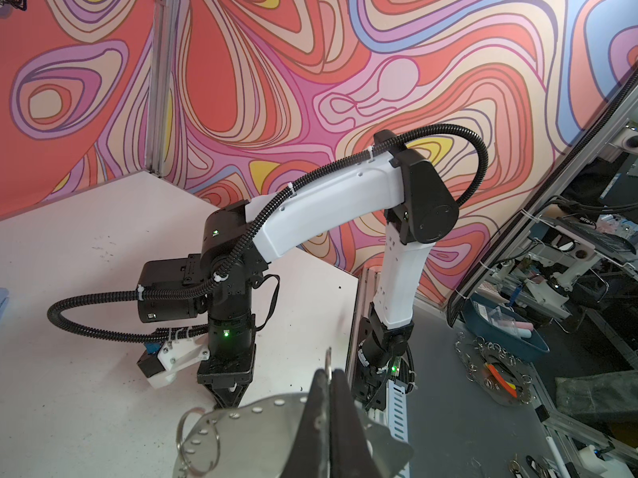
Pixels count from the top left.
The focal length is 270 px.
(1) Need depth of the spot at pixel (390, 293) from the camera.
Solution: About 44.7 centimetres
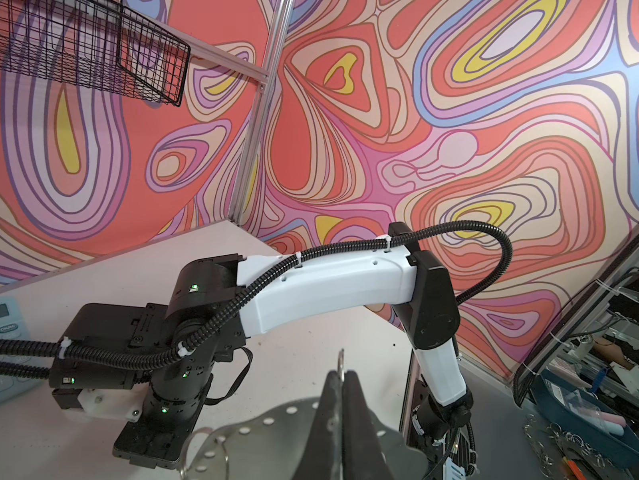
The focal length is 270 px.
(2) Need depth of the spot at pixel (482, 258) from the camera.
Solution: About 69.1 centimetres
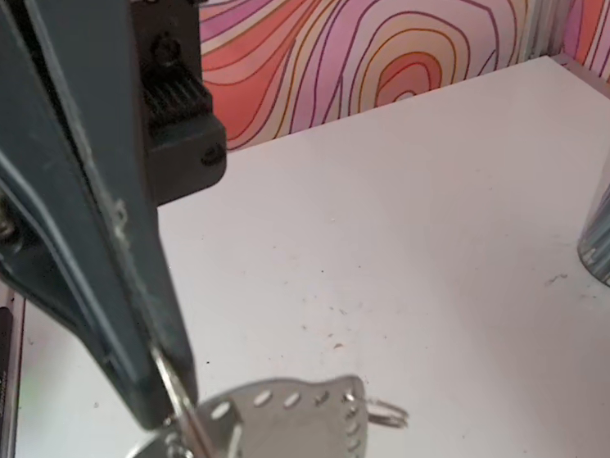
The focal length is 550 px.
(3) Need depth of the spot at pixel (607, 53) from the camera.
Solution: About 74.6 centimetres
